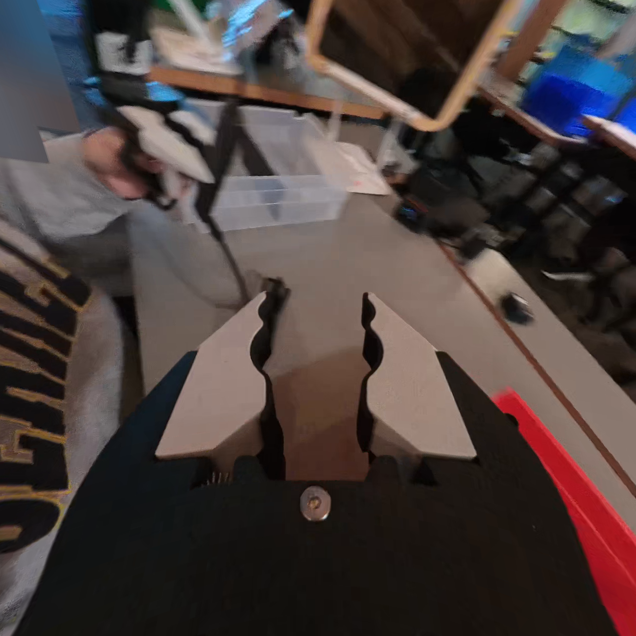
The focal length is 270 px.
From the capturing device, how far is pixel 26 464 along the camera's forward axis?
194 mm

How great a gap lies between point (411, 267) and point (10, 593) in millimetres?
617

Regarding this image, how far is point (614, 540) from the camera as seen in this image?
0.803ft

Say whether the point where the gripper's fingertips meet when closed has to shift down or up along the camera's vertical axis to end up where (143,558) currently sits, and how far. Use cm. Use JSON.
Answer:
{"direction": "down", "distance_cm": 5.3}

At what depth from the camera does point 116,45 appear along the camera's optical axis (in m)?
0.24

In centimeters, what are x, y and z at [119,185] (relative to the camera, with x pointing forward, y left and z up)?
(29.1, 21.6, 14.4)

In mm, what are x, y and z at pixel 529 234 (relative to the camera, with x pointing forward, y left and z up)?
(1830, -1451, 576)

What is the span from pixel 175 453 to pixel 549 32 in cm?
334.1

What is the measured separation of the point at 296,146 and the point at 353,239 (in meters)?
0.26

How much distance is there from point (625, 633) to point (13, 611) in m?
0.51

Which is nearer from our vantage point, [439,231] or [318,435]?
[318,435]

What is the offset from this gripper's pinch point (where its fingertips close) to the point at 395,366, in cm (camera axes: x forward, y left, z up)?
(-6.7, -2.5, -2.9)

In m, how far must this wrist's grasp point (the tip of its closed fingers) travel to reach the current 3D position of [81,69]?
2.78

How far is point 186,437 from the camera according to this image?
6.6 cm

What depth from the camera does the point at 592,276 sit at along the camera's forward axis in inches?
76.32

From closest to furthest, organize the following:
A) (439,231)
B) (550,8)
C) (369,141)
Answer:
1. (439,231)
2. (369,141)
3. (550,8)

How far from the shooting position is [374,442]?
0.240ft

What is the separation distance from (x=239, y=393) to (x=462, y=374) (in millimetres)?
68

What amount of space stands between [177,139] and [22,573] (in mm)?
370

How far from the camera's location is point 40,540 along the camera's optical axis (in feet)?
0.70

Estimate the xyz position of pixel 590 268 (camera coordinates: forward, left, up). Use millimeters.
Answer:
(1953, -1996, 365)

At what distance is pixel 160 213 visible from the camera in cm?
42.6

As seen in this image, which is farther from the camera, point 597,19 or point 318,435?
point 597,19

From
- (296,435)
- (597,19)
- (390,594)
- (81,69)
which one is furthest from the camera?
(597,19)

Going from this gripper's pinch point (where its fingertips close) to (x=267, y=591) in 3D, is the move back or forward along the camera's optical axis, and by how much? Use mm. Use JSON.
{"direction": "back", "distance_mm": 113}

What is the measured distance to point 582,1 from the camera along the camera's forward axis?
8.922ft

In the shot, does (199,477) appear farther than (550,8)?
No
